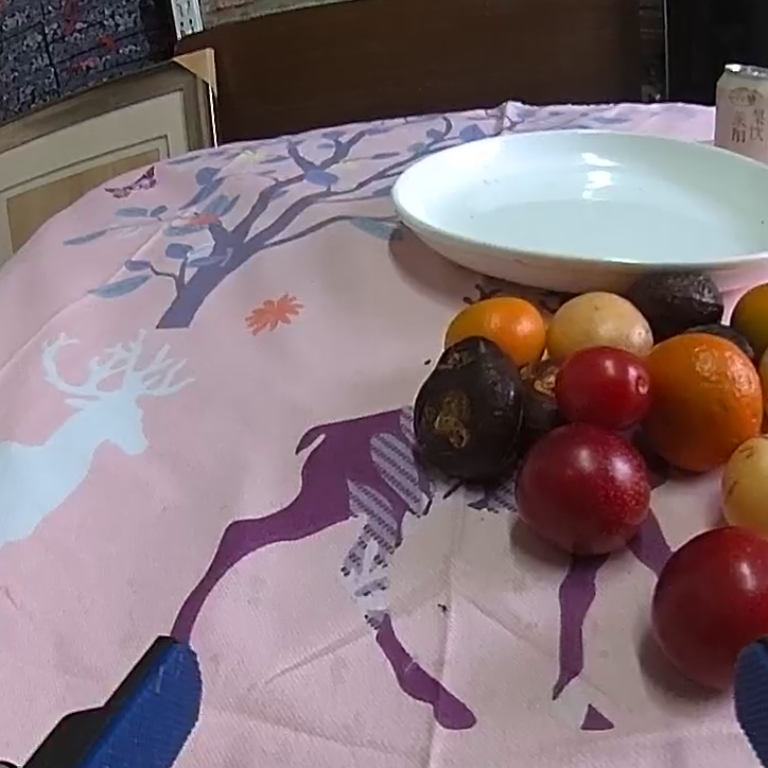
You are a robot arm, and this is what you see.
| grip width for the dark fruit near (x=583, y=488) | 0.038 metres |
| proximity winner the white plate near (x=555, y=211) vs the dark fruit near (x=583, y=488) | The dark fruit |
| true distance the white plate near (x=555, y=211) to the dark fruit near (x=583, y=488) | 0.278 metres |
